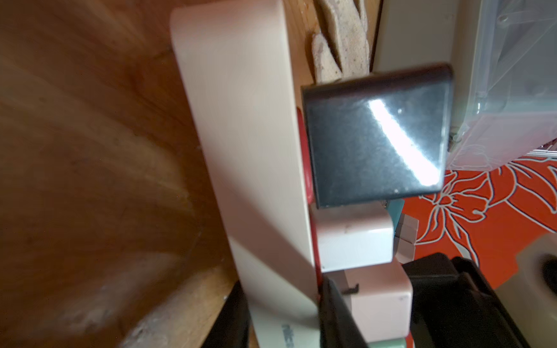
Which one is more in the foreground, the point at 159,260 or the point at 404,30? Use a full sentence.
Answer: Checking the point at 159,260 against the point at 404,30, the one with less depth is the point at 159,260.
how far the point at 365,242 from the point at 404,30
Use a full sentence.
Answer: The distance of the point at 365,242 from the point at 404,30 is about 0.289m.
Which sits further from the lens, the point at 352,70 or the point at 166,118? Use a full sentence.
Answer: Of the point at 166,118 and the point at 352,70, the one sitting further away is the point at 352,70.
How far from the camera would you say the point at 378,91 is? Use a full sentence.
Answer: Measured from the camera, the point at 378,91 is 0.067m away.
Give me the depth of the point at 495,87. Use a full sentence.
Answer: The picture puts the point at 495,87 at a depth of 0.219m.
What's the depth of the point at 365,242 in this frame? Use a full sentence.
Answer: The point at 365,242 has a depth from the camera of 0.096m.
